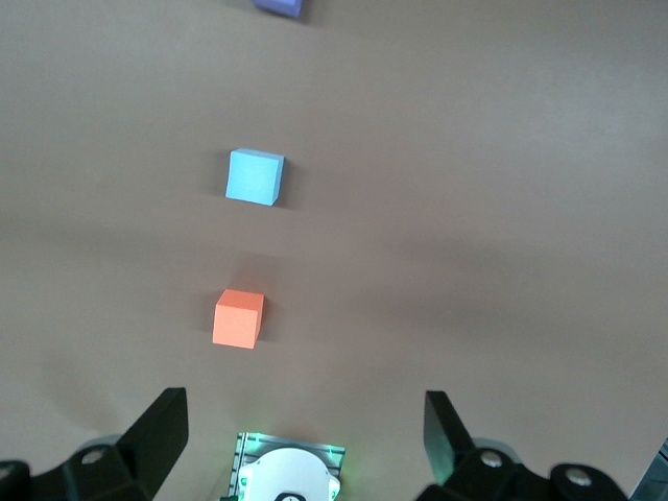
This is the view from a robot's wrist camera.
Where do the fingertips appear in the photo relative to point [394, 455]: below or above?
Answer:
above
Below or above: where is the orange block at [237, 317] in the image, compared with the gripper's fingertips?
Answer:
above
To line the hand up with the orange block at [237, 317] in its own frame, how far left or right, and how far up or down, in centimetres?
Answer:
left: 12.7 cm, down: 8.1 cm
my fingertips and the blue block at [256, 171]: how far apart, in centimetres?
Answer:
roughly 39.2 cm
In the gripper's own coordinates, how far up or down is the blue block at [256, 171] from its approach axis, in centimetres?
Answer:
up: 12.0 cm
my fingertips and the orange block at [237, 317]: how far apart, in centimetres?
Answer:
roughly 43.4 cm
